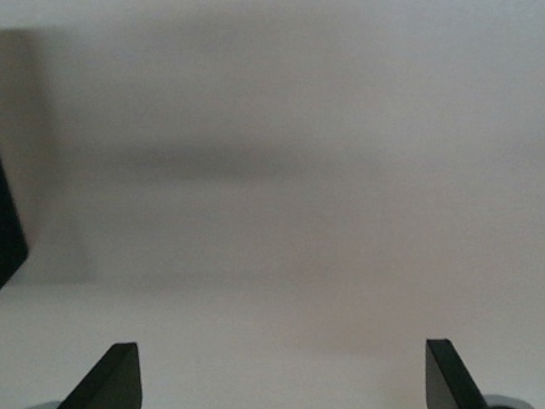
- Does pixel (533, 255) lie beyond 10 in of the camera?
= Yep.
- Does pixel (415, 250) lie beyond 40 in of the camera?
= Nope.
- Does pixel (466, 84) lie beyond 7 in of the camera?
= Yep.
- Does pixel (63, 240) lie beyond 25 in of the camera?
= Nope.
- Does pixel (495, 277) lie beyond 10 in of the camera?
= Yep.
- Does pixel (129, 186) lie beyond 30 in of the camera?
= Nope.
